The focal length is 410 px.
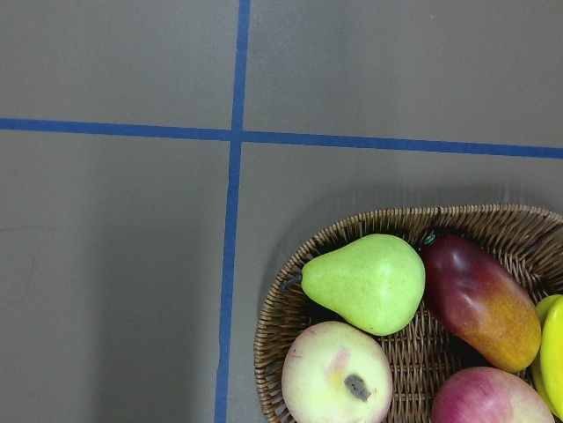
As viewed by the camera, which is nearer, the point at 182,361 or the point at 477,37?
the point at 182,361

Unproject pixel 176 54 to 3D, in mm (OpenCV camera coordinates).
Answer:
(-95, -141, 367)

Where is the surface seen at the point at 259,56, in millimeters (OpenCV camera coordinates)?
(-21, -139, 369)

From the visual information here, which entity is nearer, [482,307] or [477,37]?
[482,307]

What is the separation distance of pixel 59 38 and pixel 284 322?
321 mm

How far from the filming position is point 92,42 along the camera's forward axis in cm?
36.5

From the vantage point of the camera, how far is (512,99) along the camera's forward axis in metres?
0.375

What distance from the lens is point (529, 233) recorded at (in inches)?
12.98

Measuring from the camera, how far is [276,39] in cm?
37.1

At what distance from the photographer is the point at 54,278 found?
352mm

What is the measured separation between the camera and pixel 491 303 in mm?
290

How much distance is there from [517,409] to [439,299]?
0.281 ft

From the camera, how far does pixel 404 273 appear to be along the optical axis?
28.8cm

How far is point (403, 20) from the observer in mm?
376

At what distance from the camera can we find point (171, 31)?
368 millimetres

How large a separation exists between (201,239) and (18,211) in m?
0.161

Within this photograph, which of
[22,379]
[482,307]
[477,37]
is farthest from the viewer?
[477,37]

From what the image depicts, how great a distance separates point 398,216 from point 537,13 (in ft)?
0.816

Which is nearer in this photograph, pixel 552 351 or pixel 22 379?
pixel 552 351

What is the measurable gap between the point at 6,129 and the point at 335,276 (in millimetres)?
313

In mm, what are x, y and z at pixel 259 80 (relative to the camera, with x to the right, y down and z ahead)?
(-20, -117, 368)

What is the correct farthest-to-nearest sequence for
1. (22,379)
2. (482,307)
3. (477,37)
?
1. (477,37)
2. (22,379)
3. (482,307)

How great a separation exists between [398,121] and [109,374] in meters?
0.339
